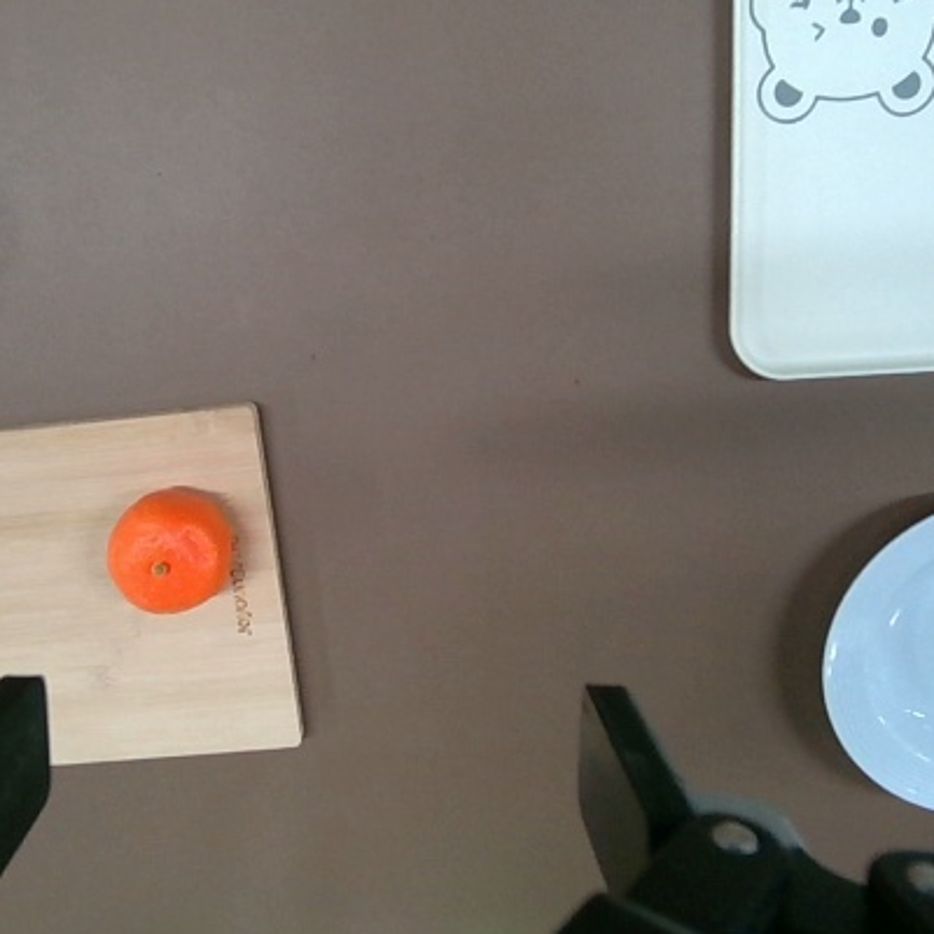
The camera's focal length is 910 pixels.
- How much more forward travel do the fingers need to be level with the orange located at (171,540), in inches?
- 14.2 in
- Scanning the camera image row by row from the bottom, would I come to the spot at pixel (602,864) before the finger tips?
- yes
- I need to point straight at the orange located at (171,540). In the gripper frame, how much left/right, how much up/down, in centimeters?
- left 10.9 cm / down 5.6 cm
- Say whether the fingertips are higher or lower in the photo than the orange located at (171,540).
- lower
